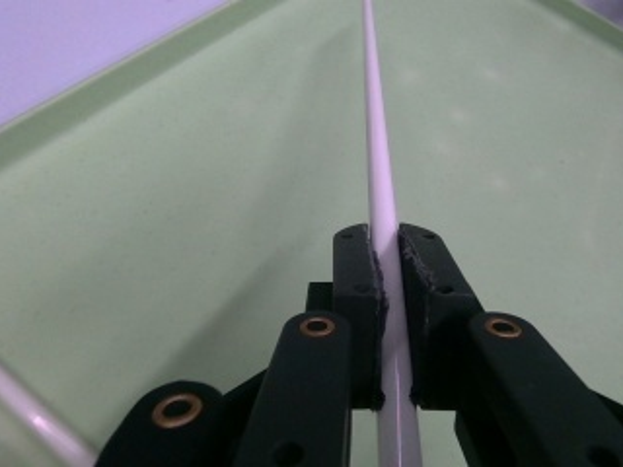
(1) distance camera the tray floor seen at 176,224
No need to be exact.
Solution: 16 cm
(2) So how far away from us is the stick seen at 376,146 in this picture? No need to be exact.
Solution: 14 cm
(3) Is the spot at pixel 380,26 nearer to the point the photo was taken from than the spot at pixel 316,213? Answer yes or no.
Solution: no
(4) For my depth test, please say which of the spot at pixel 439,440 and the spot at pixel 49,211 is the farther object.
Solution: the spot at pixel 49,211
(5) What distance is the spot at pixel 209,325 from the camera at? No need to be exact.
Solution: 15 cm
